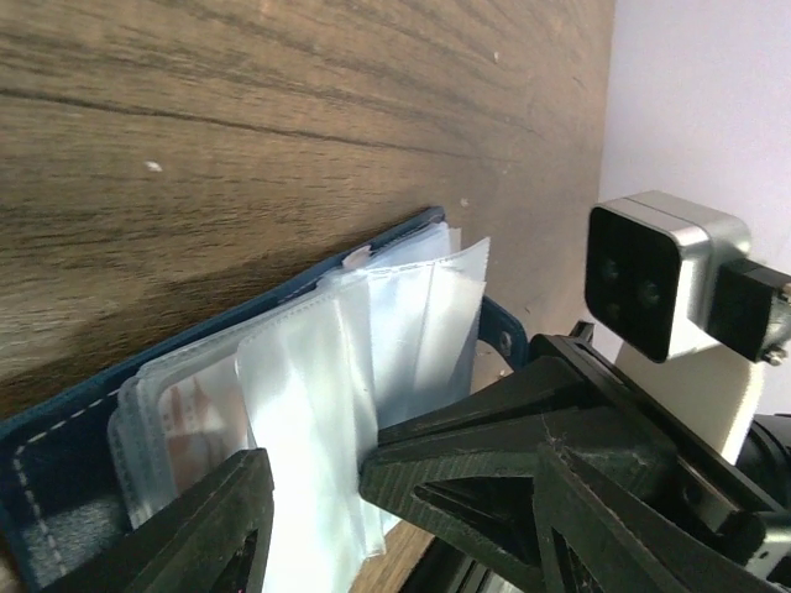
Prompt: How far sideways must you move the gripper to be aligned with the card holder at pixel <62, 499> (mm)? No need to be exact.
Response: 53 to the left

